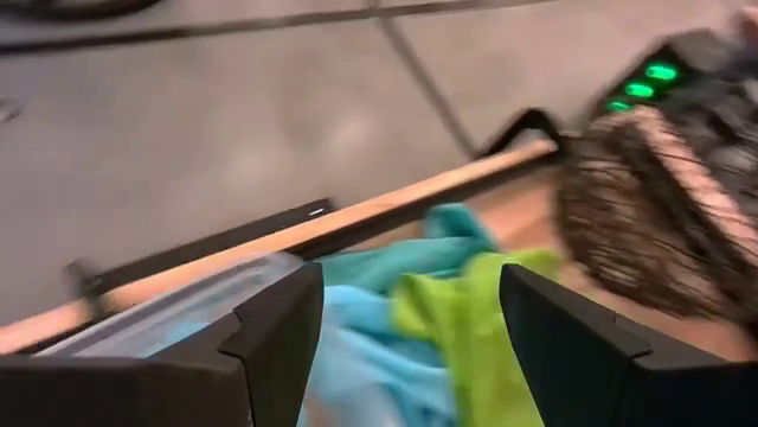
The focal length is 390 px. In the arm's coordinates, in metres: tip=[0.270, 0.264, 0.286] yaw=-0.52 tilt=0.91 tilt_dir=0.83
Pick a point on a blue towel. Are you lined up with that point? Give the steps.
Blue towel: at (370, 362)
Going straight down, the gripper lands at: (303, 395)
Error right in the image: about 0.047 m
Error up in the image: about 0.020 m
Image right, in the arm's axes = (cos(yaw), sin(yaw)) = (cos(-0.52), sin(-0.52)) = (0.868, -0.497)
Image up, in the arm's axes = (-sin(yaw), cos(yaw)) = (0.497, 0.868)
Move = error right * image right + error up * image up = 0.047 * (0.868, -0.497) + 0.020 * (0.497, 0.868) = (0.051, -0.006) m
Target = tip + move = (0.270, 0.264) + (0.051, -0.006) = (0.321, 0.258) m
Distance to move = sqrt(0.051^2 + (-0.006)^2) = 0.051 m
Lined up (within 0.02 m)? 0.051 >= 0.02, so no
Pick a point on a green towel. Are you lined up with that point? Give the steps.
Green towel: at (445, 308)
Going straight down, the gripper lands at: (303, 395)
Error right in the image: about 0.114 m
Error up in the image: about 0.068 m
Image right, in the arm's axes = (cos(yaw), sin(yaw)) = (cos(-0.52), sin(-0.52)) = (0.868, -0.497)
Image up, in the arm's axes = (-sin(yaw), cos(yaw)) = (0.497, 0.868)
Move = error right * image right + error up * image up = 0.114 * (0.868, -0.497) + 0.068 * (0.497, 0.868) = (0.133, 0.002) m
Target = tip + move = (0.270, 0.264) + (0.133, 0.002) = (0.403, 0.266) m
Distance to move = sqrt(0.133^2 + 0.002^2) = 0.133 m
Lined up (within 0.02 m)? 0.133 >= 0.02, so no
